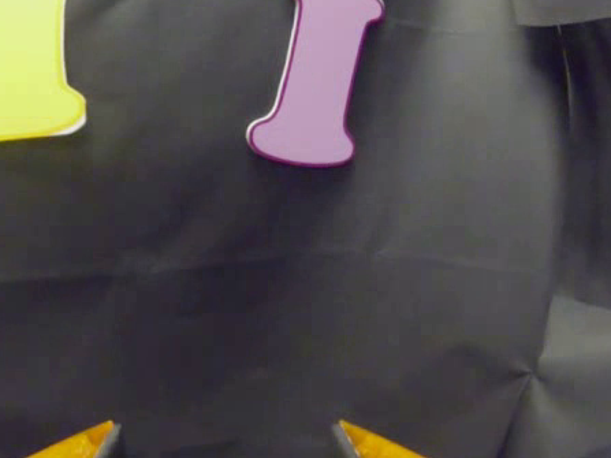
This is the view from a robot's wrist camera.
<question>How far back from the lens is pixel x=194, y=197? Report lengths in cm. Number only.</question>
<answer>49.0</answer>
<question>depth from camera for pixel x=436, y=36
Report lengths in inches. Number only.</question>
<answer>20.7</answer>
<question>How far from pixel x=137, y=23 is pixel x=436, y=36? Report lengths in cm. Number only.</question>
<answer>37.9</answer>
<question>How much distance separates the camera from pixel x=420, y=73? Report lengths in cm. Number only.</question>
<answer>53.6</answer>
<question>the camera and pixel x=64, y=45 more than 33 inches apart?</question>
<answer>no</answer>
